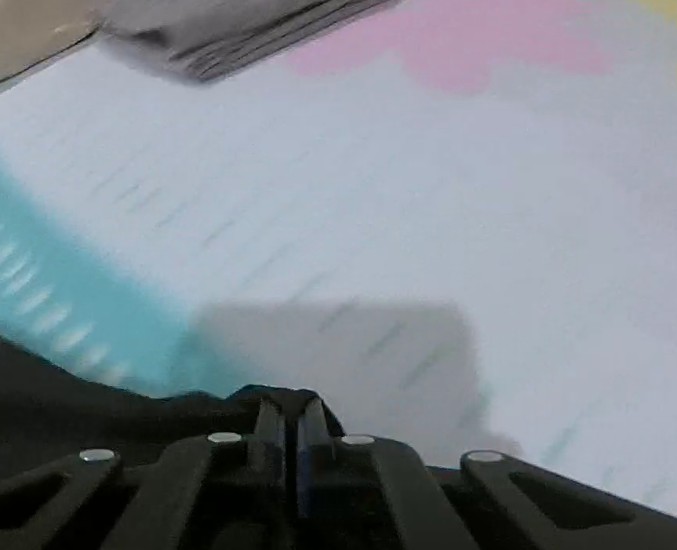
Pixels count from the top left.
In this image, which is closer: point (427,66) or point (520,185)? Use a full sentence.
Depth-wise, of point (427,66) and point (520,185), the nearer is point (520,185).
Is point (134,362) more in the foreground than point (409,217)? Yes or no?
Yes
I need the depth offset of point (168,287) relative to point (336,384), please. Use a full sentence.
Subtracting the depth of point (336,384) from that of point (168,287) gives 41 millimeters.
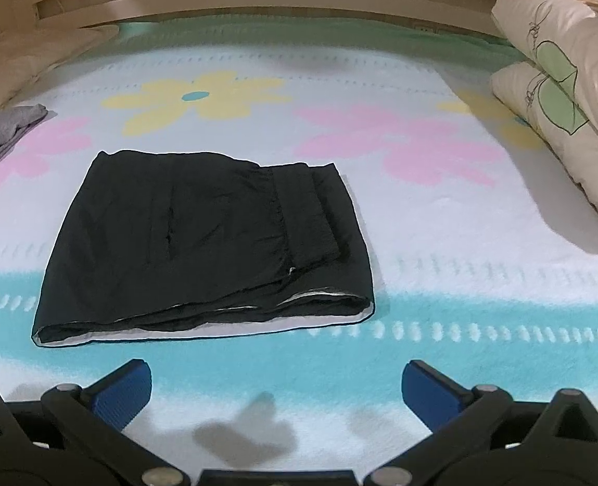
In this image, which is closer: point (183,172) or point (229,244)? Use a full sentence.
Depth-wise, of point (183,172) and point (229,244), the nearer is point (229,244).
Is point (508,67) more in the foreground than point (348,325)? Yes or no?
No
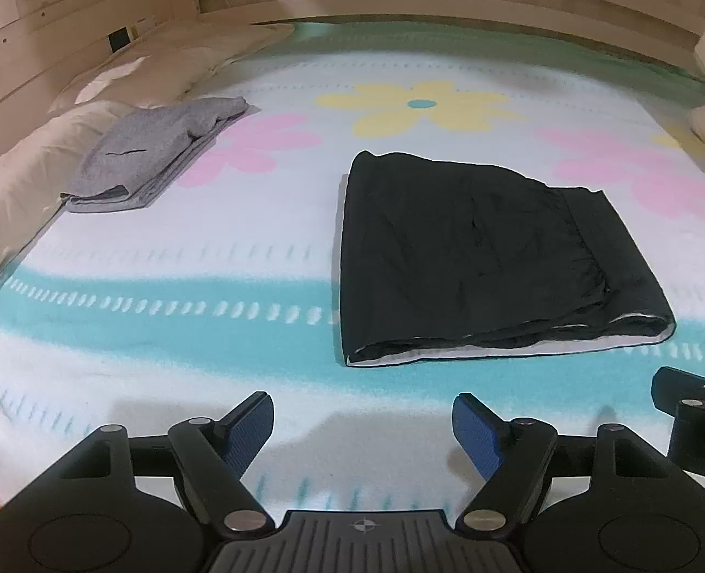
In this image, which is closer: point (111,321) or point (211,103)? Use a full sentence.
Depth-wise, of point (111,321) and point (211,103), the nearer is point (111,321).
Is point (418,519) more in the foreground than point (151,408)? Yes or no?
Yes
